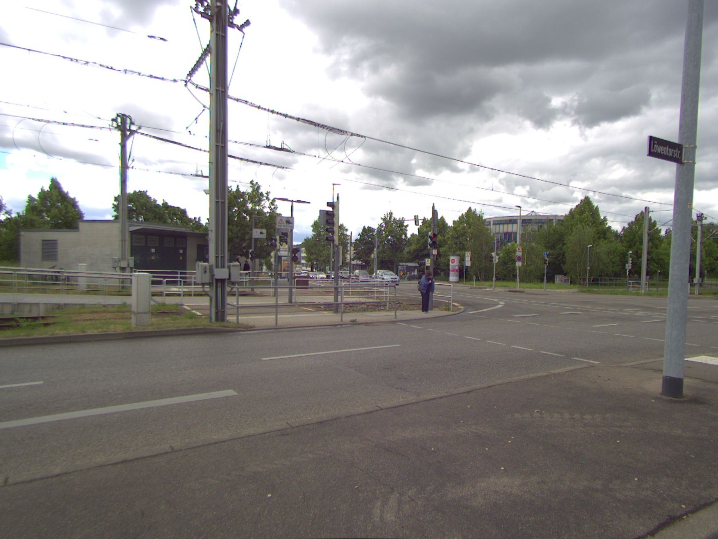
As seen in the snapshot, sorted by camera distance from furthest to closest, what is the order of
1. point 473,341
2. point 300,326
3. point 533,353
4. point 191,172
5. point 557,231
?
point 557,231 > point 191,172 > point 300,326 > point 473,341 > point 533,353

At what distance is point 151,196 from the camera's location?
50.7m

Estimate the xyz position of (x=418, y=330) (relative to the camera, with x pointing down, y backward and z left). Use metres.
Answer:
(1.40, -10.58, -1.42)

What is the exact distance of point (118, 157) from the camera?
21.9 m

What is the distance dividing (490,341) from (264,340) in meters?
4.68

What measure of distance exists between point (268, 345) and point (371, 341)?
2.07 m

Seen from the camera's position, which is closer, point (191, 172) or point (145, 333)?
point (145, 333)

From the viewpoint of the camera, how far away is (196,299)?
1666cm

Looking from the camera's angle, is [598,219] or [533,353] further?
[598,219]

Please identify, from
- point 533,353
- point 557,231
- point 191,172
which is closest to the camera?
point 533,353

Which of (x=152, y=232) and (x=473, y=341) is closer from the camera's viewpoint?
(x=473, y=341)

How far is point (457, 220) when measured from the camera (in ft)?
252

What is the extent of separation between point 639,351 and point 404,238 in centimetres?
6885

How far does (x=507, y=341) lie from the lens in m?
9.19

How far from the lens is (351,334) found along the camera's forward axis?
31.8 ft

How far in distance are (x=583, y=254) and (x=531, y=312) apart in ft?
146

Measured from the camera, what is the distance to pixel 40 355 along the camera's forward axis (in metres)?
6.95

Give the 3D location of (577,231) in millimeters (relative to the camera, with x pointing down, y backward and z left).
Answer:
(-4489, -55408, -27414)

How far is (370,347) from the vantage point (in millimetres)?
8280

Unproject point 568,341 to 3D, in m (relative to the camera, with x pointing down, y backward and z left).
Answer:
(1.48, -9.43, -4.47)

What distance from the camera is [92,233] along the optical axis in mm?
27209

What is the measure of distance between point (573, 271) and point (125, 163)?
52.3 meters

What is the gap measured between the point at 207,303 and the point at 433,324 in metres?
5.86
